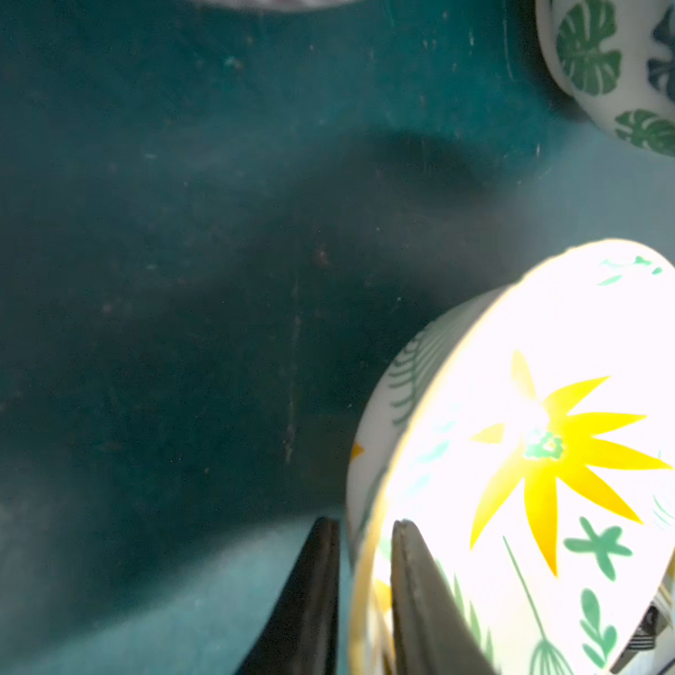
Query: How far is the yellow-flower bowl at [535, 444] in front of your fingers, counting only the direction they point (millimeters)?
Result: About 46 mm.
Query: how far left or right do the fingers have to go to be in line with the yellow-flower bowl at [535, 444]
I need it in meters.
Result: 0.062 m to the right.
